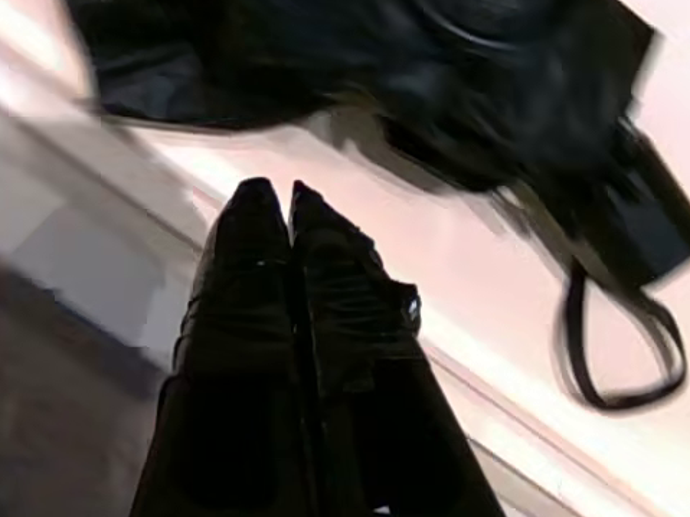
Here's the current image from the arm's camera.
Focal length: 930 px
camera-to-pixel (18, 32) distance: 283 mm
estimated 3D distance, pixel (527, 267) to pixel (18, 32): 189 mm
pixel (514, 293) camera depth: 335 mm
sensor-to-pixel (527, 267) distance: 334 mm
